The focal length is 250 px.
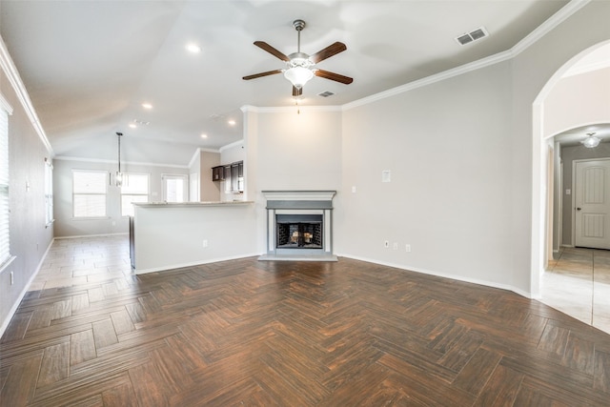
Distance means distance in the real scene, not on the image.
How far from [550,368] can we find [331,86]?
4.02 meters

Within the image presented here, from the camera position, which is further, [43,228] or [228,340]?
[43,228]

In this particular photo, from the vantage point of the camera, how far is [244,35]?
9.06ft

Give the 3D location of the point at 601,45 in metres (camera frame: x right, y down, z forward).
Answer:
(2.57, -1.37, 2.18)

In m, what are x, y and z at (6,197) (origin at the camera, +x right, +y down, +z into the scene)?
(-2.98, -0.06, 2.51)

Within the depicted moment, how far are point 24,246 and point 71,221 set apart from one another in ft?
17.9

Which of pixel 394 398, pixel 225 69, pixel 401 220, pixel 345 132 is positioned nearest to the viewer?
pixel 394 398

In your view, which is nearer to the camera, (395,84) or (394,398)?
(394,398)

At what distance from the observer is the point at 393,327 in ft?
7.53

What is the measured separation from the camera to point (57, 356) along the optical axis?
1897 mm

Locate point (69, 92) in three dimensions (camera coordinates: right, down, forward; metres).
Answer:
(-3.11, -1.46, 3.32)

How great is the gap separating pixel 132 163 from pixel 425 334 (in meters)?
9.46

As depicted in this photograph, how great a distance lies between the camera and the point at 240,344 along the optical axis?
80.1 inches

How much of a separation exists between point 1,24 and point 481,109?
488 centimetres

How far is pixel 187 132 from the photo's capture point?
668cm

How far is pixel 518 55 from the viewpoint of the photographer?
3014mm

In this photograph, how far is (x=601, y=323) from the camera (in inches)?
93.2

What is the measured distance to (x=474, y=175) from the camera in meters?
3.47

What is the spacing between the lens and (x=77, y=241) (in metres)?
6.88

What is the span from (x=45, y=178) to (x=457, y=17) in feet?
25.0

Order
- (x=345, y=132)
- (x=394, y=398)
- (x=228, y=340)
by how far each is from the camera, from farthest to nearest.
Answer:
(x=345, y=132) > (x=228, y=340) > (x=394, y=398)

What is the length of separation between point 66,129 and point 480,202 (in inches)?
288
